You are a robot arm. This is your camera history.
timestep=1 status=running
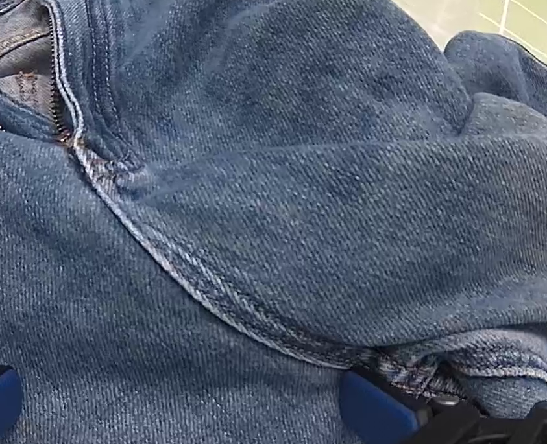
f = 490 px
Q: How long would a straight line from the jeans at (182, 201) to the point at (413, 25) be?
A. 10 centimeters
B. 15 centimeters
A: A. 10 centimeters
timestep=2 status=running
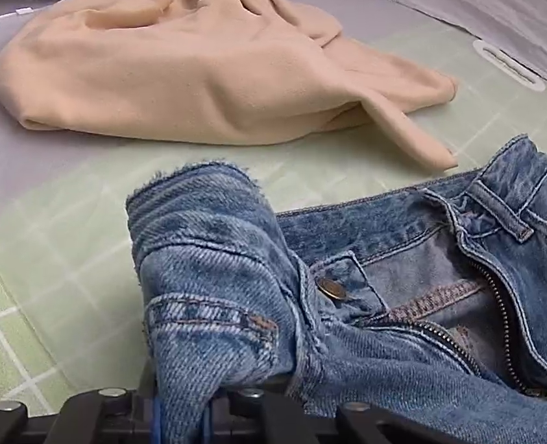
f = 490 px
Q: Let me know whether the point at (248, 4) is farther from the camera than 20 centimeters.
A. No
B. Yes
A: B. Yes
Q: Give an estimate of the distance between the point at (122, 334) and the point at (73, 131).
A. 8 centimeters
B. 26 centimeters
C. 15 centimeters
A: C. 15 centimeters
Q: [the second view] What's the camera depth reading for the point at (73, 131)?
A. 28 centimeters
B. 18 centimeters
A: A. 28 centimeters
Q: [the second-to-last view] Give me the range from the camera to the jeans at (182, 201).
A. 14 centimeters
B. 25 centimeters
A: A. 14 centimeters
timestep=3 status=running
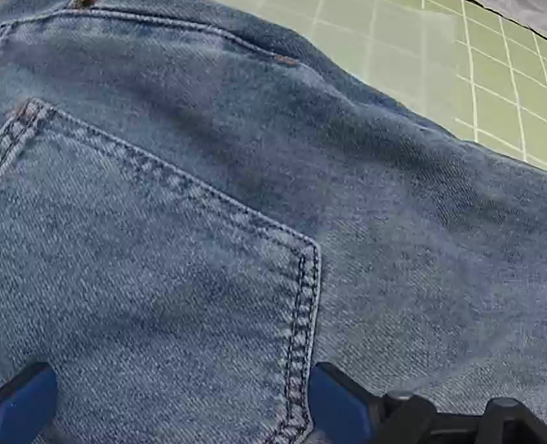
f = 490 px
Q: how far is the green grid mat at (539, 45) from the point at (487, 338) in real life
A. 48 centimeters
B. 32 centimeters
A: B. 32 centimeters
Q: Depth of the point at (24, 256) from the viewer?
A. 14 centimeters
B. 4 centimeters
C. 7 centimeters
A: A. 14 centimeters
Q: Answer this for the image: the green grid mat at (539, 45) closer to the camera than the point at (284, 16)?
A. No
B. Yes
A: A. No
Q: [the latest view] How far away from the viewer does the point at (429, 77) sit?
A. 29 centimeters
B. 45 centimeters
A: A. 29 centimeters
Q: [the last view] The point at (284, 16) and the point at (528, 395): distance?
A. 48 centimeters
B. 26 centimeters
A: B. 26 centimeters
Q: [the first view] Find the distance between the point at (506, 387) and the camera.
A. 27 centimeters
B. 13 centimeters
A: B. 13 centimeters
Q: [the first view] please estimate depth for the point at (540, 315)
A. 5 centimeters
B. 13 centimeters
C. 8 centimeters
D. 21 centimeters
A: B. 13 centimeters
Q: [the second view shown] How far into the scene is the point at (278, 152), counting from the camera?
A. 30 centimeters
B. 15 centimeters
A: A. 30 centimeters
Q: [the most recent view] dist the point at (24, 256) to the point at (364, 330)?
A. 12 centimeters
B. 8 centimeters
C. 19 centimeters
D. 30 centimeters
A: A. 12 centimeters
